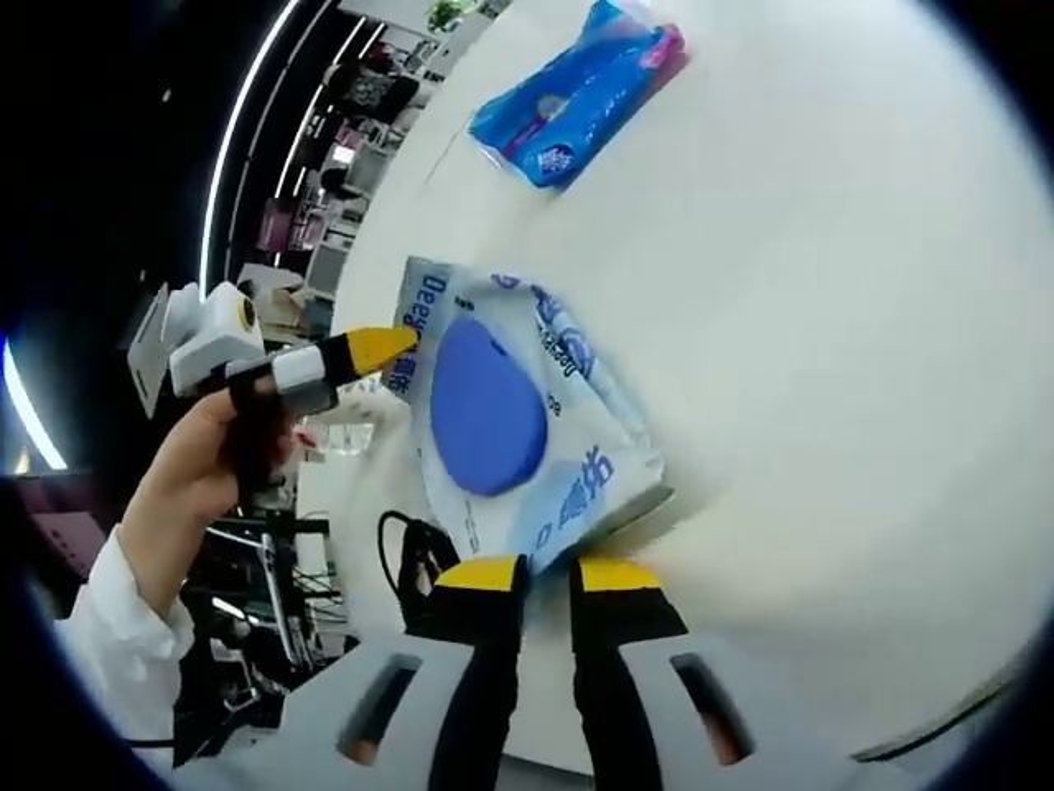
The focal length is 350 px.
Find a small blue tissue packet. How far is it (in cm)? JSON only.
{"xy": [547, 124], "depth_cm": 15.2}
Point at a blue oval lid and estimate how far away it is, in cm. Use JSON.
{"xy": [488, 407], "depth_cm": 16.1}
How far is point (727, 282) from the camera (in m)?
0.093
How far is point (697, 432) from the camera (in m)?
0.097
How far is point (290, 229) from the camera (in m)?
2.361
